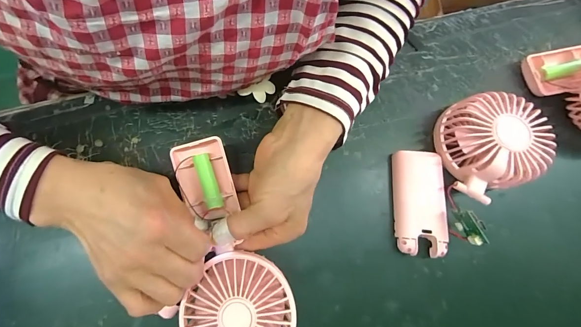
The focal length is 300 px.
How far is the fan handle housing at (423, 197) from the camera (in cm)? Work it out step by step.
Opposite edges: (425, 151), (431, 258)
Actual size ≈ 10.1 cm
Size in pixels = √((431 − 425)² + (258 − 151)²) = 107 px
Distance = focal length × actual size ÷ size in pixels = 300 × 10.1 ÷ 107 = 28.3 cm
